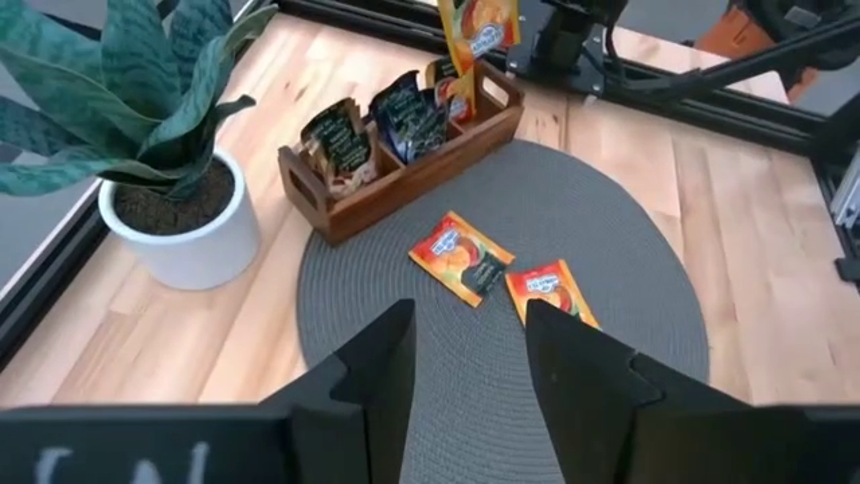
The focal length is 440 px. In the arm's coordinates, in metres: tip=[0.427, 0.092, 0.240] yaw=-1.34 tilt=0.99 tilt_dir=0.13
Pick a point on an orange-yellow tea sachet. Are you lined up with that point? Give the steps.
Orange-yellow tea sachet: pixel (464, 260)
Spot straight below the gripper: (402, 474)
Error right in the picture ≈ 0.048 m
Error up in the picture ≈ 0.173 m
Picture right, in the arm's axes = (cos(yaw), sin(yaw)) = (cos(-1.34), sin(-1.34)) = (0.229, -0.973)
Picture up, in the arm's axes = (-sin(yaw), cos(yaw)) = (0.973, 0.229)
Move = error right × picture right + error up × picture up = 0.048 × (0.229, -0.973) + 0.173 × (0.973, 0.229) = (0.179, -0.007) m
Goal = tip + move = (0.427, 0.092) + (0.179, -0.007) = (0.606, 0.085) m
Length of the move = √(0.179² + (-0.007)²) = 0.179 m
Lined up (within 0.02 m)? 0.179 ≥ 0.02, so no
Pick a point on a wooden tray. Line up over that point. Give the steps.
Wooden tray: pixel (339, 217)
Spot straight below the gripper: (402, 474)
Error right in the picture ≈ -0.063 m
Error up in the picture ≈ 0.179 m
Picture right, in the arm's axes = (cos(yaw), sin(yaw)) = (cos(-1.34), sin(-1.34)) = (0.229, -0.973)
Picture up, in the arm's axes = (-sin(yaw), cos(yaw)) = (0.973, 0.229)
Move = error right × picture right + error up × picture up = -0.063 × (0.229, -0.973) + 0.179 × (0.973, 0.229) = (0.160, 0.102) m
Goal = tip + move = (0.427, 0.092) + (0.160, 0.102) = (0.587, 0.194) m
Length of the move = √(0.160² + 0.102²) = 0.190 m
Lined up before moving (within 0.02 m)? 0.190 ≥ 0.02, so no
